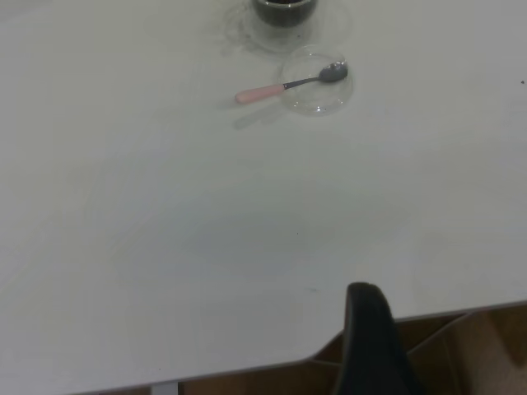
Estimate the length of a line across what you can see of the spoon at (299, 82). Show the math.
Physical size ≈ 13.0 cm
Edge pixels: (237, 102), (346, 68)
Size in the image = √((346 − 237)² + (102 − 68)²) = 114 px
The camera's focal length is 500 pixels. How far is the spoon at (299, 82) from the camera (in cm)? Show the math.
Distance from the camera = focal length × physical size / size in the image = 500 × 13.0 / 114 = 57.0 cm
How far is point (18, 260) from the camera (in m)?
0.49
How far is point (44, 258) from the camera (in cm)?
49.0
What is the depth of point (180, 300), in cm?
46.9
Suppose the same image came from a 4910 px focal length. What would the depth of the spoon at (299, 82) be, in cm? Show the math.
Distance from the camera = focal length × physical size / size in the image = 4910 × 13.0 / 114 = 559.9 cm
